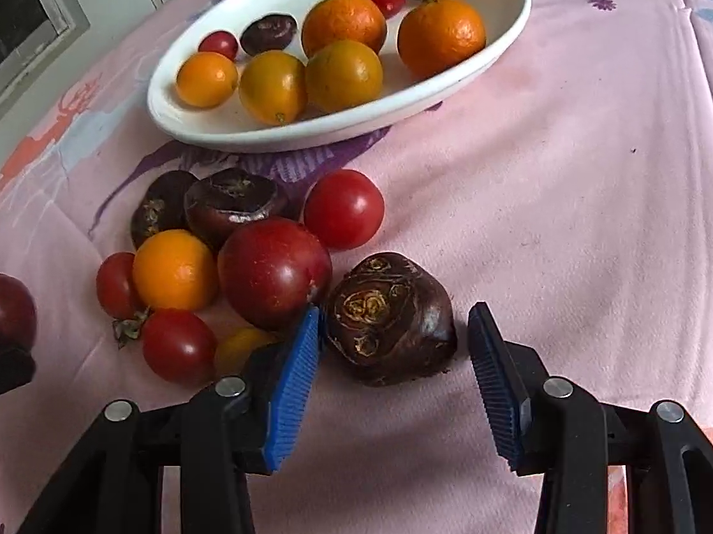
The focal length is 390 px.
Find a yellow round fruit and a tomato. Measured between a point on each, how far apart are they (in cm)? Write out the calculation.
Yellow round fruit: at (345, 71), depth ≈ 16.7 cm
Tomato: at (345, 209), depth ≈ 13.9 cm
Gap across the image ≈ 6.2 cm
Depth gap = 16.7 - 13.9 = 2.8 cm
Total distance = sqrt(gap across the image^2 + depth gap^2) = sqrt(6.2^2 + 2.8^2) = 6.8 cm
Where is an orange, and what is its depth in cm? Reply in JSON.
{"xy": [441, 34], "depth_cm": 16.8}
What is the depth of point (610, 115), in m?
0.175
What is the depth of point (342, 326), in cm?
11.3
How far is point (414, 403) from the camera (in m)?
0.113
